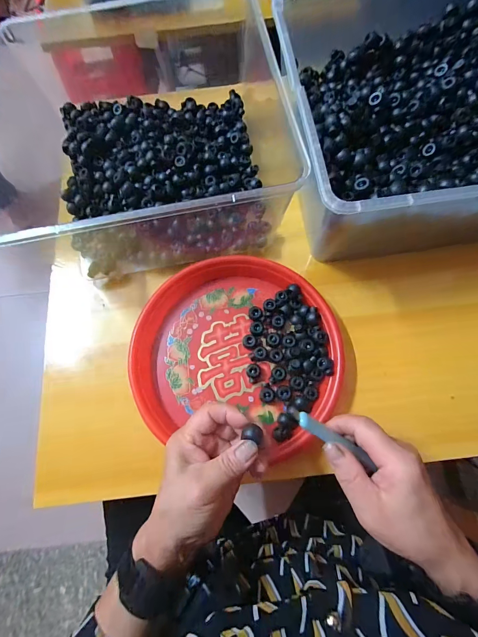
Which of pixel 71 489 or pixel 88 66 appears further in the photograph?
pixel 88 66

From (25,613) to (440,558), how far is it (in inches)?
37.97

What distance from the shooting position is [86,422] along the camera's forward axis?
1.221 feet

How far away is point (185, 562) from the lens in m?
0.238

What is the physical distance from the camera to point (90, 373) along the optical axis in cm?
38.6

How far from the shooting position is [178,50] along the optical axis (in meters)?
1.171

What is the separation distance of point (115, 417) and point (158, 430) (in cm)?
12.5

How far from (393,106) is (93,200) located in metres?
0.389

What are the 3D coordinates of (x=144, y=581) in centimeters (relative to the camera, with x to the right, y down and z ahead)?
(-7.2, 20.1, 22.6)

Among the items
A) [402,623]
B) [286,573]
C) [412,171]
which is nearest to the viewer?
[402,623]

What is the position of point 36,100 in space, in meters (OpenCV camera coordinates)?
(-0.774, -0.834, 1.125)

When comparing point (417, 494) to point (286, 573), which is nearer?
point (417, 494)

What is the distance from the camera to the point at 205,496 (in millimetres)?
225

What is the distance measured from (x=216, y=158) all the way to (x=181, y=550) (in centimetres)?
43.4

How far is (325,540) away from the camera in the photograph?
0.313 m

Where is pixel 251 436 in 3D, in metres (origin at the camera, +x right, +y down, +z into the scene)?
(0.010, 0.098, 0.245)

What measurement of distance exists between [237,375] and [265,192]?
204 mm

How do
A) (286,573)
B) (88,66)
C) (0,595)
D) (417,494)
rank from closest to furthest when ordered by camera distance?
(417,494)
(286,573)
(0,595)
(88,66)

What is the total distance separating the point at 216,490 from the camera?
22.9 centimetres

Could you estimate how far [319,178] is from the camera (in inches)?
10.26

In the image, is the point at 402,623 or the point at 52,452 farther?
the point at 52,452

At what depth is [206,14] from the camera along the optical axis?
22.26 inches

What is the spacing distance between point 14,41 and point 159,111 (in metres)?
1.134
